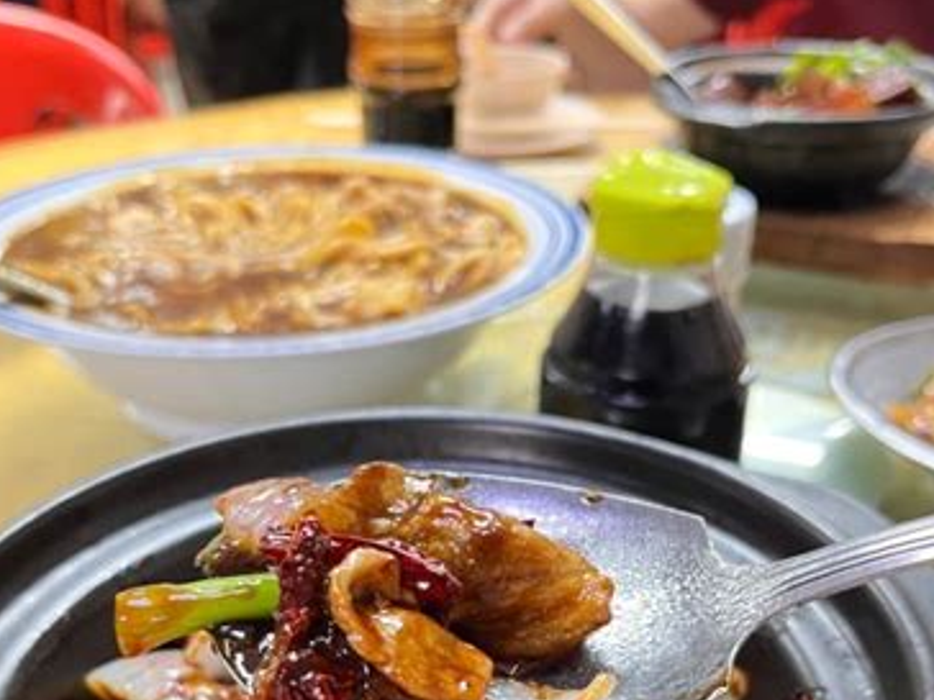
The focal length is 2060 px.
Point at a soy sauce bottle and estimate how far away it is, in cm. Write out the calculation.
Position in the image: (653, 311)
Edges: (653, 434), (655, 152)
Size in the image = √((655 − 653)² + (434 − 152)²) = 282 px
Real size ≈ 9.7 cm
Distance from the camera = focal length × real size ÷ size in the image = 2060 × 9.7 ÷ 282 = 70.9 cm
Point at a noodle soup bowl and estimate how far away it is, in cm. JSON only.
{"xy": [273, 357], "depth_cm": 72.8}
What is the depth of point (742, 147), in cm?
94.0
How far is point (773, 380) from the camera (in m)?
0.875
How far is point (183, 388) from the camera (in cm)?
74.8
